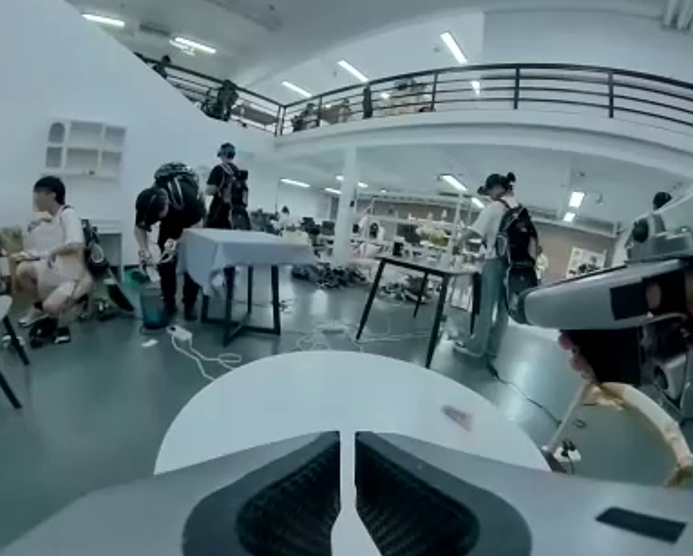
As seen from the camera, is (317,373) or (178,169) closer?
(317,373)

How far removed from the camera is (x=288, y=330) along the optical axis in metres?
2.350

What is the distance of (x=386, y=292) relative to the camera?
4.334 metres

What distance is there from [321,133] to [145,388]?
553.9 centimetres

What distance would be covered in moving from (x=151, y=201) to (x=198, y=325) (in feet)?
3.435

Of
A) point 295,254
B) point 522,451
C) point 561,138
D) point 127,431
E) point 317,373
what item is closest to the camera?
point 522,451

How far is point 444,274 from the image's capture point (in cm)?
182.2

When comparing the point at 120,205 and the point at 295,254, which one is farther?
the point at 120,205

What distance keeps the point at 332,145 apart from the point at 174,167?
3.936 metres

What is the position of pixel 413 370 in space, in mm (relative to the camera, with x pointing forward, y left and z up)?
(526, -136, -187)

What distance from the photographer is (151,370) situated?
4.588 ft

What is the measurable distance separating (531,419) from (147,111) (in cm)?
531.0

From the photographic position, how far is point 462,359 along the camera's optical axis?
7.427 ft

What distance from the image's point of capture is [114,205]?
9.514ft

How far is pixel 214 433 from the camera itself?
0.286 metres

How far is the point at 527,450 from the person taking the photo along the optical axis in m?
0.318

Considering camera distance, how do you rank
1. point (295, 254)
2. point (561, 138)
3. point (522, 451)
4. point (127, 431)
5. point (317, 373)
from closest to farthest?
1. point (522, 451)
2. point (317, 373)
3. point (127, 431)
4. point (295, 254)
5. point (561, 138)

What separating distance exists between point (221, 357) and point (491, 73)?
208.55 inches

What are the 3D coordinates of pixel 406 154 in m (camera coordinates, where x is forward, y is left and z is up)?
(4.961, -1.123, 2.354)

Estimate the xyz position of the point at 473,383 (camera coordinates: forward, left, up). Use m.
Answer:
(1.868, -0.961, -0.786)

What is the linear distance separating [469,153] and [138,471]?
525.7 cm

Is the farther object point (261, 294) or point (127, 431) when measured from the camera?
point (261, 294)

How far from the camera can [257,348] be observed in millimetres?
1928
